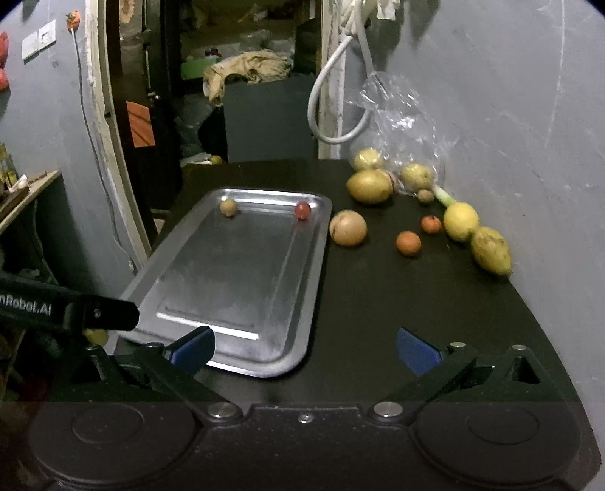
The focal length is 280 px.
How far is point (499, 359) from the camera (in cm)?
7.5
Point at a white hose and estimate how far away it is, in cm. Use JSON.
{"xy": [333, 110], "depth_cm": 76.3}
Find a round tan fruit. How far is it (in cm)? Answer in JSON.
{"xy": [348, 228], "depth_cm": 34.4}
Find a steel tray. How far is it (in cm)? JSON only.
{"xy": [242, 351], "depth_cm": 24.3}
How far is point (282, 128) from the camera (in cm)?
113.9
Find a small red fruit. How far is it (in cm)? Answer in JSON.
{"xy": [303, 210], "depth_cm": 39.7}
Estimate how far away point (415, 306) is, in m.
0.29
